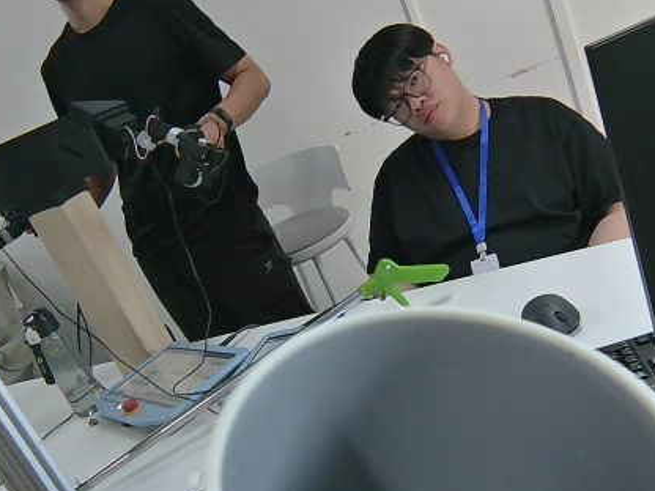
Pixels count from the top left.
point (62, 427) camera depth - 4.9 feet
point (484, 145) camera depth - 5.0 feet
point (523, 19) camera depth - 7.6 feet
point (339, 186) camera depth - 7.5 feet
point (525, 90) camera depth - 7.9 feet
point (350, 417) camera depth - 0.5 feet
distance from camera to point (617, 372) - 0.4 feet
